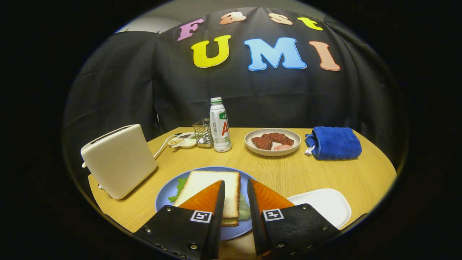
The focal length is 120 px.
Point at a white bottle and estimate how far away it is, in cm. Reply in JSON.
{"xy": [218, 116], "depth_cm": 37.3}
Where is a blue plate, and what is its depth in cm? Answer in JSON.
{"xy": [162, 199], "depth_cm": 16.3}
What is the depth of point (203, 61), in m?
0.664
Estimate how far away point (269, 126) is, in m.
0.689
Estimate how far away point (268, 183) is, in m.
0.236
